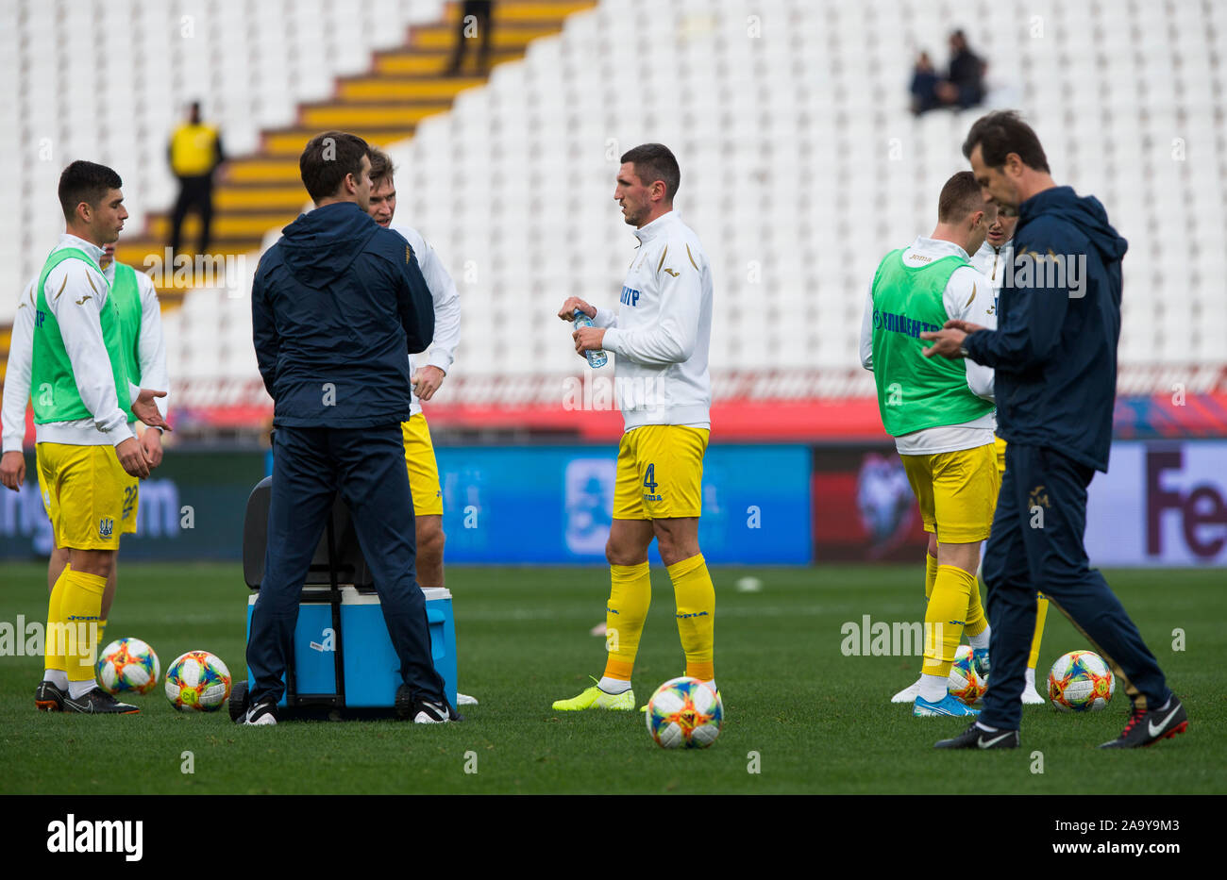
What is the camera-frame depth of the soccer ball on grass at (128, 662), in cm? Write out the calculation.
Edge pixels: (97, 665), (160, 665)
Actual span across the view ≈ 29.3 cm
Apparent span = 160 - 97 = 63 px
Focal length ≈ 3010 px
Distance = focal length · actual span / apparent span = 3010 · 29.3 / 63 = 1399.9 cm
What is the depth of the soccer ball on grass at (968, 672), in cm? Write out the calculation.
Edge pixels: (976, 653), (962, 702)
Actual span across the view ≈ 21.8 cm
Apparent span = √((976 - 962)² + (702 - 653)²) = 51 px
Distance = focal length · actual span / apparent span = 3010 · 21.8 / 51 = 1286.6 cm
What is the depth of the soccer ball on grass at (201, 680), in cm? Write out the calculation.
Edge pixels: (164, 680), (231, 680)
Actual span across the view ≈ 28.2 cm
Apparent span = 231 - 164 = 67 px
Distance = focal length · actual span / apparent span = 3010 · 28.2 / 67 = 1266.9 cm
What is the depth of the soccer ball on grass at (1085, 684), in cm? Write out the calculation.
Edge pixels: (1046, 681), (1115, 681)
Actual span across the view ≈ 27.8 cm
Apparent span = 1115 - 1046 = 69 px
Distance = focal length · actual span / apparent span = 3010 · 27.8 / 69 = 1212.7 cm
